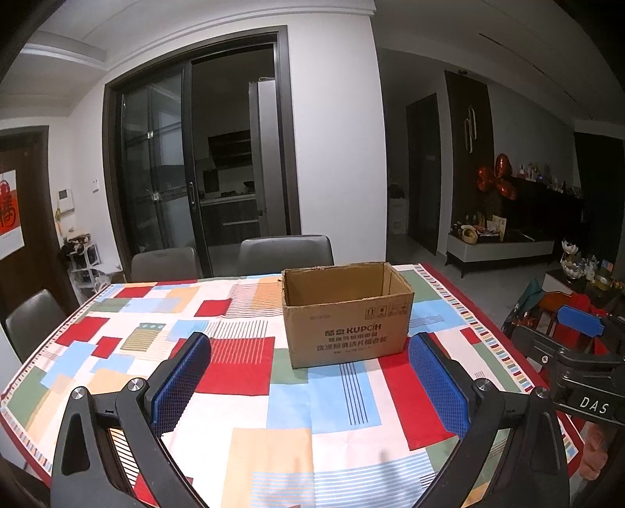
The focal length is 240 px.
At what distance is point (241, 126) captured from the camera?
3.06 metres

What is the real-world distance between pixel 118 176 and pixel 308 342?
80.05 inches

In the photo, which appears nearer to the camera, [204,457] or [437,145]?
[204,457]

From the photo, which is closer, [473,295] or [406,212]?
[473,295]

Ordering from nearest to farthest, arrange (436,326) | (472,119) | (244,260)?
(436,326) < (244,260) < (472,119)

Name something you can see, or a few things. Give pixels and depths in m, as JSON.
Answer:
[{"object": "box", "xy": [345, 312], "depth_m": 0.388}, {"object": "bench", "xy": [250, 399], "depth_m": 0.371}]

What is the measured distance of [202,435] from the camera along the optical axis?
0.29 m

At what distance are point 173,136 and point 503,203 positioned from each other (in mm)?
3432

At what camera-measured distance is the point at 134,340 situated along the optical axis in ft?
1.67

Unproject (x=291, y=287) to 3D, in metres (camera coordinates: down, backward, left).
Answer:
(0.048, -0.520, 0.039)

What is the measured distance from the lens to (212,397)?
367 millimetres

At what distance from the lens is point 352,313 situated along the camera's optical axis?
1.280ft

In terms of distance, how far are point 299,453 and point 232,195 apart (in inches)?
141.00

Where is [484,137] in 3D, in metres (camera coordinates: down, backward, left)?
(-1.462, -1.904, -1.999)

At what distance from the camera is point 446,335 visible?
1.566ft

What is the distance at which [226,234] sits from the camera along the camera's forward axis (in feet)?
11.65

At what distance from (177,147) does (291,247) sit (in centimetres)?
128.3

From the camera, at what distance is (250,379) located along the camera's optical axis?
41.5 centimetres
